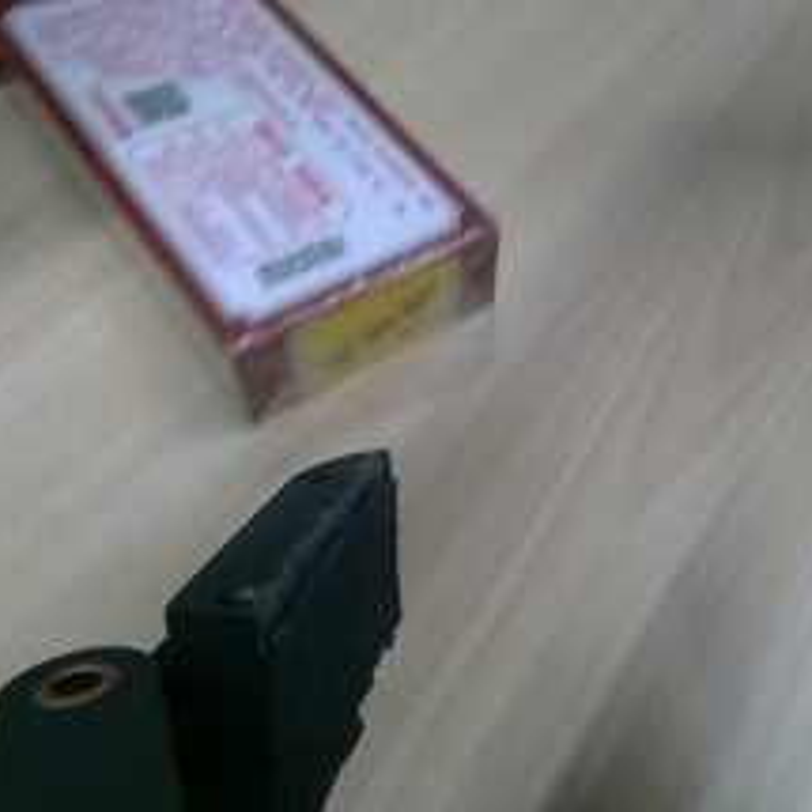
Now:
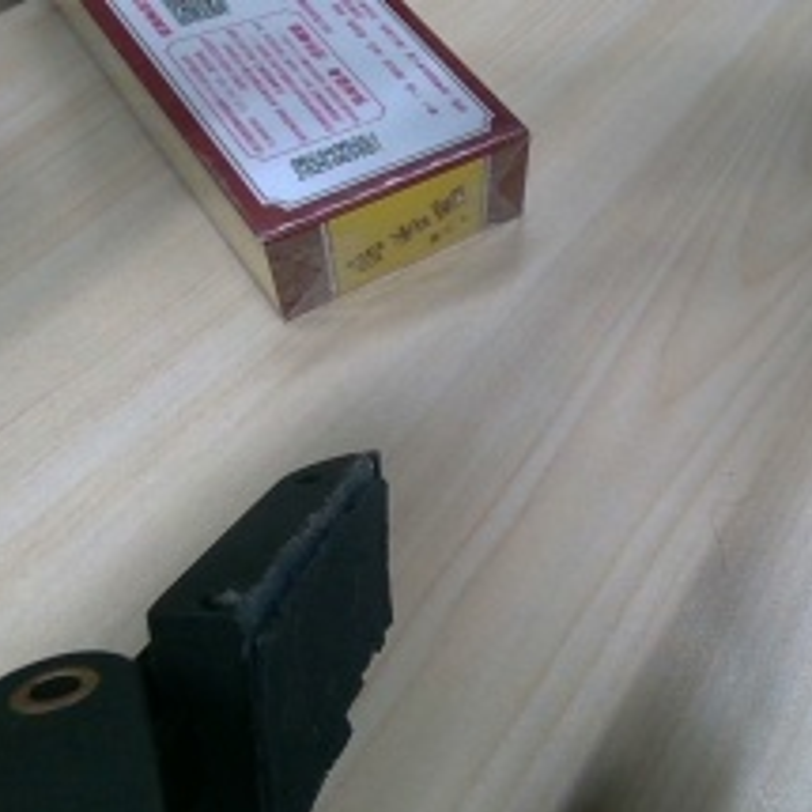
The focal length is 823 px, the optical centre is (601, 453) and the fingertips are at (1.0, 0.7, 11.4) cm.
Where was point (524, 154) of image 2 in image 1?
[494, 248]
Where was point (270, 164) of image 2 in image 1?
[235, 273]
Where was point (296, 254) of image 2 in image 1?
[263, 363]
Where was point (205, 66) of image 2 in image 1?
[168, 169]
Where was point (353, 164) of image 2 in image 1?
[319, 269]
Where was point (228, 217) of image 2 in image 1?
[192, 326]
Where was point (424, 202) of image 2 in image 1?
[393, 302]
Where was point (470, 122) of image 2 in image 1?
[438, 218]
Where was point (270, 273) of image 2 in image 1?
[237, 382]
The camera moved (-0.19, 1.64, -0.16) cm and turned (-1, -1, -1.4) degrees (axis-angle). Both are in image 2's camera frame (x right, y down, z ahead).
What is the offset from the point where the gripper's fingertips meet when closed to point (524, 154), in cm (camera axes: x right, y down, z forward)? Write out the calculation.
Same point in image 1: (494, 248)
Lens distortion: small
Without the rotation = (494, 248) rotated by (1, 1, 1.4) degrees = (513, 231)
Shift in y = 231 - 154 = 77 px
Pixels from centre = 231 - 453 = -222 px
Depth = (focal length * move down - pixels from centre * move ahead) / shift = (823 * 1.64 - (-222) * (-0.16)) / 77 = (1349.72 - 35.52) / 77 = 1314.2 / 77 = 17.1 cm
Right of the camera = (x - centre x) * depth / focal length = (524 - 601) * 17.1 / 823 = -1.6 cm
Down from the camera = (y - centre y) * depth / focal length = (154 - 453) * 17.1 / 823 = -6.2 cm
Offset = (right, down, depth) - fingertips = (-1.6, -6.2, 17.1) - (1.0, 0.7, 11.4) = (-2.6, -6.9, 5.7) cm
If I closed now, would that point be between the fingertips? no
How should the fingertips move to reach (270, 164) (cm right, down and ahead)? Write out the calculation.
Same point in image 1: (235, 273)
Lens distortion: small
Without the rotation = (235, 273) rotated by (1, 1, 1.4) degrees = (255, 251)
Shift in y = 251 - 164 = 87 px
Pixels from centre = 251 - 453 = -202 px
Depth = (focal length * move down - pixels from centre * move ahead) / shift = (823 * 1.64 - (-202) * (-0.16)) / 87 = (1349.72 - 32.32) / 87 = 1317.4 / 87 = 15.1 cm
Right of the camera = (x - centre x) * depth / focal length = (270 - 601) * 15.1 / 823 = -6.1 cm
Down from the camera = (y - centre y) * depth / focal length = (164 - 453) * 15.1 / 823 = -5.3 cm
Offset = (right, down, depth) - fingertips = (-6.1, -5.3, 15.1) - (1.0, 0.7, 11.4) = (-7.1, -6.0, 3.7) cm
If I closed now, would that point be between the fingertips? no
